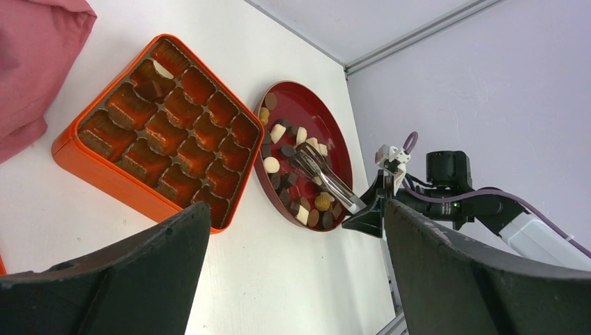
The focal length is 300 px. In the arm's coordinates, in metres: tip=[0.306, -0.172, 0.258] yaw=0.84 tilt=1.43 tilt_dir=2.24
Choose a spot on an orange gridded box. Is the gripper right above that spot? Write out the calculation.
Orange gridded box: at (161, 143)
Where the gripper would land: (104, 262)
Offset right in the picture ≈ 0.013 m
Offset up in the picture ≈ 0.125 m
Picture right, in the arm's axes = (cos(yaw), sin(yaw)) = (cos(0.84), sin(0.84)) = (0.667, 0.745)
Picture up, in the arm's axes = (-sin(yaw), cos(yaw)) = (-0.745, 0.667)
Move = offset right · picture right + offset up · picture up = 0.013 · (0.667, 0.745) + 0.125 · (-0.745, 0.667) = (-0.084, 0.093) m
Target = tip + move = (0.306, -0.172) + (-0.084, 0.093) = (0.222, -0.079) m
Length of the move = √((-0.084)² + 0.093²) = 0.125 m
Lined up (within 0.02 m)? 0.125 ≥ 0.02, so no
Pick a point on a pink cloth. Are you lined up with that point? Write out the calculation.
Pink cloth: at (46, 26)
Where the gripper would land: (104, 262)
Offset right in the picture ≈ -0.114 m
Offset up in the picture ≈ 0.185 m
Picture right, in the arm's axes = (cos(yaw), sin(yaw)) = (cos(0.84), sin(0.84)) = (0.667, 0.745)
Picture up, in the arm's axes = (-sin(yaw), cos(yaw)) = (-0.745, 0.667)
Move = offset right · picture right + offset up · picture up = -0.114 · (0.667, 0.745) + 0.185 · (-0.745, 0.667) = (-0.214, 0.038) m
Target = tip + move = (0.306, -0.172) + (-0.214, 0.038) = (0.092, -0.134) m
Length of the move = √((-0.214)² + 0.038²) = 0.217 m
Lined up (within 0.02 m)? 0.217 ≥ 0.02, so no
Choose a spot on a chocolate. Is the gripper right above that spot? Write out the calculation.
Chocolate: at (288, 150)
Where the gripper would land: (104, 262)
Offset right in the picture ≈ 0.241 m
Offset up in the picture ≈ 0.224 m
Picture right, in the arm's axes = (cos(yaw), sin(yaw)) = (cos(0.84), sin(0.84)) = (0.667, 0.745)
Picture up, in the arm's axes = (-sin(yaw), cos(yaw)) = (-0.745, 0.667)
Move = offset right · picture right + offset up · picture up = 0.241 · (0.667, 0.745) + 0.224 · (-0.745, 0.667) = (-0.006, 0.329) m
Target = tip + move = (0.306, -0.172) + (-0.006, 0.329) = (0.300, 0.157) m
Length of the move = √((-0.006)² + 0.329²) = 0.329 m
Lined up (within 0.02 m)? 0.329 ≥ 0.02, so no
